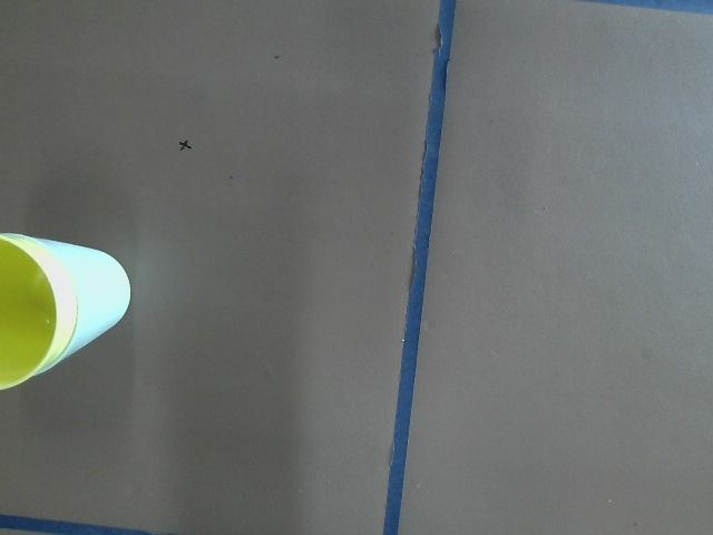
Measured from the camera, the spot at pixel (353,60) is 13.5 inches away.
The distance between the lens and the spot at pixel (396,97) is 13.5 inches.
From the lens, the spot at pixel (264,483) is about 14.1 inches away.
